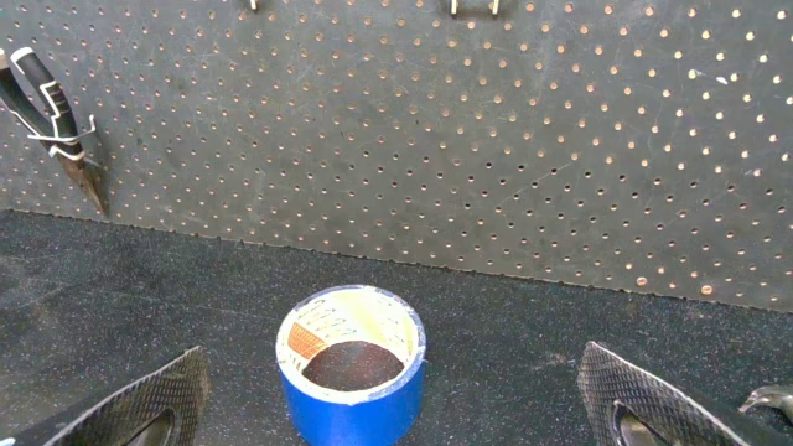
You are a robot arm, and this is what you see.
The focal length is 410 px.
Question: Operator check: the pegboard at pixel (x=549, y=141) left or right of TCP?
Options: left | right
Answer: right

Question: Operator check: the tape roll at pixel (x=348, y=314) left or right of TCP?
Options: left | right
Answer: left

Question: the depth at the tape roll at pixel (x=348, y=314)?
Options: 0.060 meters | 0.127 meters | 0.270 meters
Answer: 0.270 meters

